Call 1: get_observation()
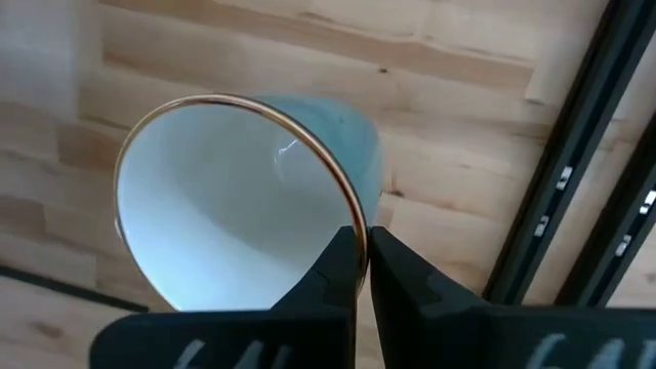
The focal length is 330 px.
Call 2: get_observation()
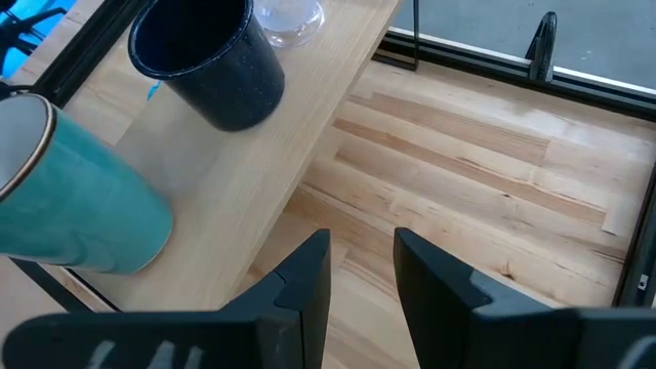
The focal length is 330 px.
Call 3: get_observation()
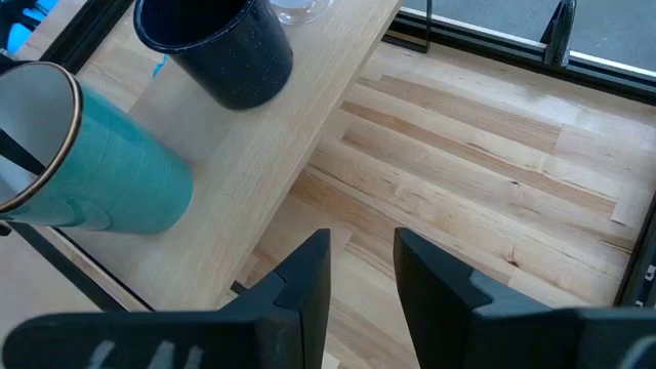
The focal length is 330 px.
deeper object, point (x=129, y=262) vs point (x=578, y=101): Point (x=578, y=101)
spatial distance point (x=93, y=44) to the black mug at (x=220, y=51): 0.551 m
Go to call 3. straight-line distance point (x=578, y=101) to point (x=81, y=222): 0.502 m
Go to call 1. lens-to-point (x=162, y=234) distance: 0.130 m
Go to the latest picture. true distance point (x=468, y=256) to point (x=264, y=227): 0.227 m
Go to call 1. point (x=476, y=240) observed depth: 0.259 m
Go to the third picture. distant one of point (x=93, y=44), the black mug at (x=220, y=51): Point (x=93, y=44)
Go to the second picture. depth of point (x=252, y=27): 0.237 m
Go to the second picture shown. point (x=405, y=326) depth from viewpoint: 0.357 m
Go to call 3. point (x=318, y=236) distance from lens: 0.100 m
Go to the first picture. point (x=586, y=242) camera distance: 0.246 m
